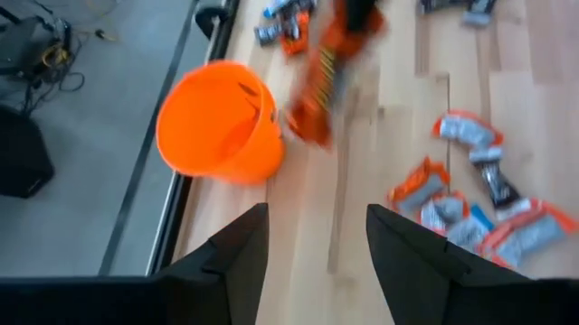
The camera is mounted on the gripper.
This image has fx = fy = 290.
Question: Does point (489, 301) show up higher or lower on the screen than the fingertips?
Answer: Lower

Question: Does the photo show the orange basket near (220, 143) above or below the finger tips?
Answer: Above

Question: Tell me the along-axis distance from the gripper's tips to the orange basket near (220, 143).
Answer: Approximately 34.0 centimetres

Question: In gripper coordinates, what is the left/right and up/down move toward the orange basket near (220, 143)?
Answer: Left 12.2 centimetres, down 6.7 centimetres

